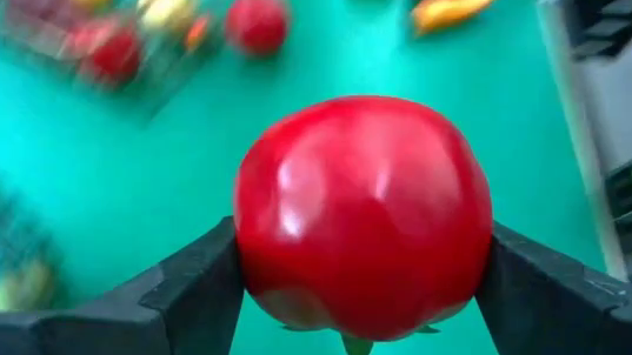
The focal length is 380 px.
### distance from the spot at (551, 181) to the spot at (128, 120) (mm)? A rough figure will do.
Approximately 428 mm

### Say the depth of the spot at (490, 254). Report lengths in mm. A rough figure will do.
Approximately 90 mm

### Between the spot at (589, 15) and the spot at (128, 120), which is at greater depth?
The spot at (589, 15)

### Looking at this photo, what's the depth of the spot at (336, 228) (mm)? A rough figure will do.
Approximately 78 mm

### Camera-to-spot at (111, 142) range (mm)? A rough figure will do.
Approximately 383 mm

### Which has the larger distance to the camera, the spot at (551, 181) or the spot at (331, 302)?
The spot at (551, 181)

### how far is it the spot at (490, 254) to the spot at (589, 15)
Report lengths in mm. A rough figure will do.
Approximately 744 mm

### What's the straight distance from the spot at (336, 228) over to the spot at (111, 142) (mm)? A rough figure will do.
Approximately 373 mm

